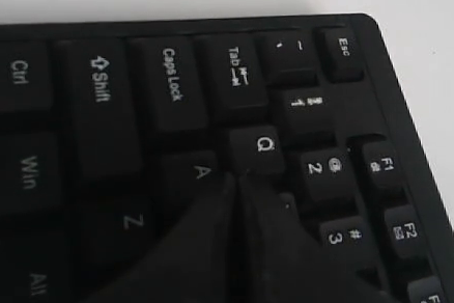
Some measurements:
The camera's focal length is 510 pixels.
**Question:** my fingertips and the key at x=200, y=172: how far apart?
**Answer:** Approx. 1.8 cm.

